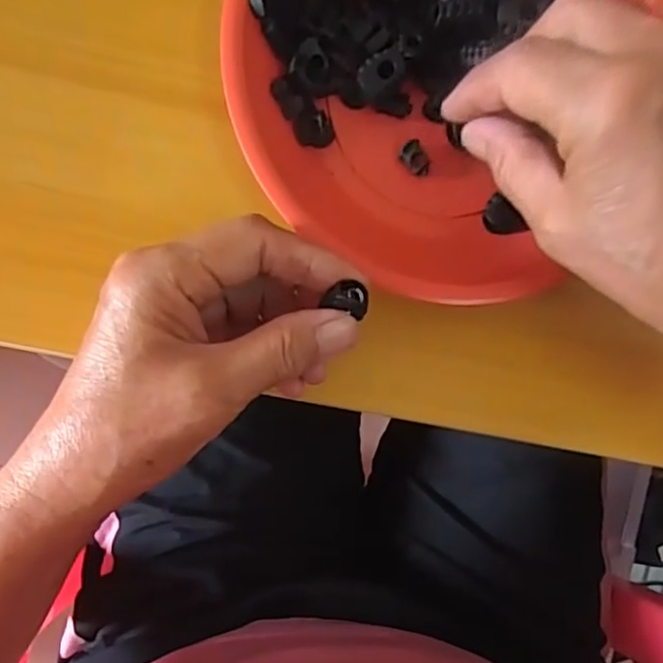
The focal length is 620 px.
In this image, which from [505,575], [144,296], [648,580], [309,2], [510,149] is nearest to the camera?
[144,296]

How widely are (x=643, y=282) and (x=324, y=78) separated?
0.540ft

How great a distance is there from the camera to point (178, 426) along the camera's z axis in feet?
0.689

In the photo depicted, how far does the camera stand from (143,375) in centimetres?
21.0

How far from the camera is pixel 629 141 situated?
219mm

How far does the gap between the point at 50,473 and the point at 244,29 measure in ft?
0.647

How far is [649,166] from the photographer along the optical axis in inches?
8.57

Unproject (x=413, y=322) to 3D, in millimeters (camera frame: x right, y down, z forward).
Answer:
(38, 0, 305)

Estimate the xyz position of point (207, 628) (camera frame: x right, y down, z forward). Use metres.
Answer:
(-0.074, 0.178, 0.337)

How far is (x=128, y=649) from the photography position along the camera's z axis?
35.0 centimetres

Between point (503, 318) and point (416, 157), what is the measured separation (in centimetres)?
8.3

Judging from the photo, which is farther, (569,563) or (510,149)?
(569,563)

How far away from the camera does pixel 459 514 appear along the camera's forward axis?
40.7 cm

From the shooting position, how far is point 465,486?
1.348ft

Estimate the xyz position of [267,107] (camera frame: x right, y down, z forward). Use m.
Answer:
(-0.028, -0.088, 0.296)

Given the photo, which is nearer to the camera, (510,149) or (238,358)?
(238,358)

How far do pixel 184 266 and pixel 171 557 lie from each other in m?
0.207

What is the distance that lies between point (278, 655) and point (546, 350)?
21.2 centimetres

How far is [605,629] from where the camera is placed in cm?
40.1

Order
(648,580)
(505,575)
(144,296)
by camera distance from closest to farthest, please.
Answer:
(144,296), (505,575), (648,580)

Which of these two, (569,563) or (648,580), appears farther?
(648,580)

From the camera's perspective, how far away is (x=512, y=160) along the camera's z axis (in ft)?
0.876

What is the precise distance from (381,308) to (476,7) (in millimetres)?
128
